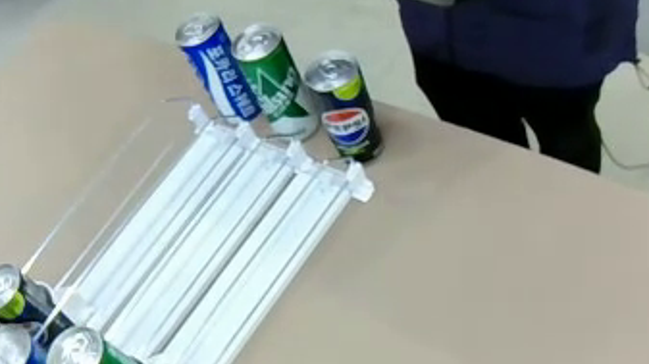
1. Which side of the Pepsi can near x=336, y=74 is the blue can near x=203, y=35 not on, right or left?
right
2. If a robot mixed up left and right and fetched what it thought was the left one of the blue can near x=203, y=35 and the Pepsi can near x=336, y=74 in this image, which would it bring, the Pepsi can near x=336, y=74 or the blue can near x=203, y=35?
the Pepsi can
